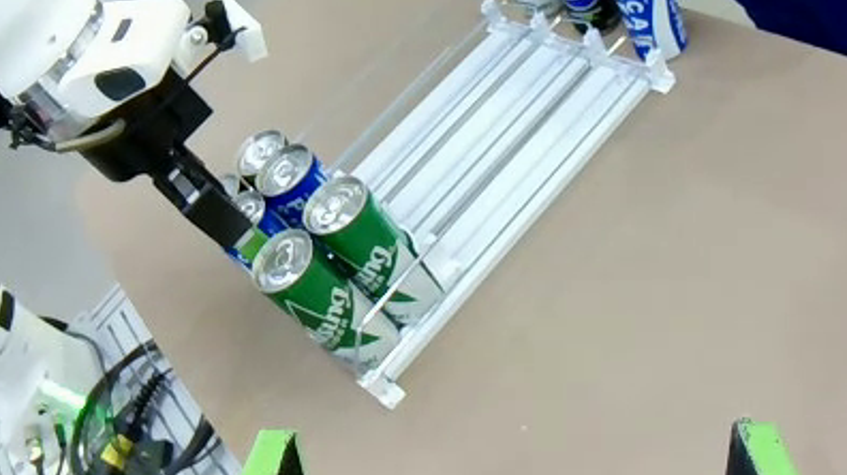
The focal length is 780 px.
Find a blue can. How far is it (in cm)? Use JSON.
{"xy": [291, 176], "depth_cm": 57.5}
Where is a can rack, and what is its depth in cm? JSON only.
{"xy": [478, 146], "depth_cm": 72.1}
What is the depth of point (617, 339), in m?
0.56
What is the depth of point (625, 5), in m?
0.67
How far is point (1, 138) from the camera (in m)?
3.49
